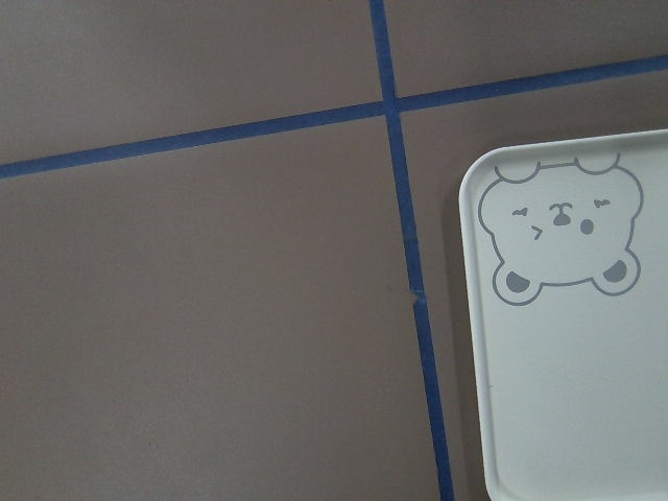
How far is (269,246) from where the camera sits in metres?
0.353

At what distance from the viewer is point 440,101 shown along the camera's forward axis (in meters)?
0.341

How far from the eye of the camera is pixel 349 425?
1.172 ft

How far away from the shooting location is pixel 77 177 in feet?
1.171

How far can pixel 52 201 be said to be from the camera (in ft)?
1.178

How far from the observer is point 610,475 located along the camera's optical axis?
34.8 centimetres

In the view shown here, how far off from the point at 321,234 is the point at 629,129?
0.741ft

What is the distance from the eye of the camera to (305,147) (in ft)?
1.139

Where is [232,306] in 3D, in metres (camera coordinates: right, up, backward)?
(-0.075, -0.039, -0.357)

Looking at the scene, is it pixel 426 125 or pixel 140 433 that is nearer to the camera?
pixel 426 125

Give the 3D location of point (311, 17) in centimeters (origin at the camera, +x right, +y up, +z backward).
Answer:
(-1.6, 16.6, -34.1)

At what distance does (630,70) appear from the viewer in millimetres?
333

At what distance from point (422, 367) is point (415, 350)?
0.014 meters

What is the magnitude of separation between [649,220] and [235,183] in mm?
293

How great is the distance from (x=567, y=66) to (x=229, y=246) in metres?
0.269

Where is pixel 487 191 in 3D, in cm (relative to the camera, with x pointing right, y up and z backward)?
(10.8, 4.3, -34.1)

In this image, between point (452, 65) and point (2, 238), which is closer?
point (452, 65)

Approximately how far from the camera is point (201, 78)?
1.141 ft

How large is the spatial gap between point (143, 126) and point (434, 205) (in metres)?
0.218

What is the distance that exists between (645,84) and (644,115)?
21mm
